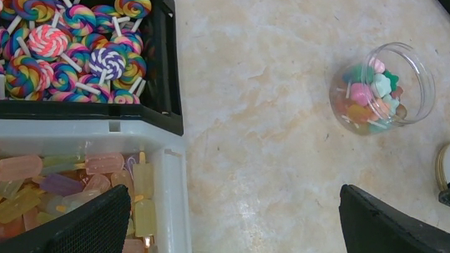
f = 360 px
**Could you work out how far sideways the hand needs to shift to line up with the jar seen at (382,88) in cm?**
Right: 14.7 cm

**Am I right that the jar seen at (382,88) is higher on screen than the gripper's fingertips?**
Yes

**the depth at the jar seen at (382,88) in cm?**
Around 35.8 cm

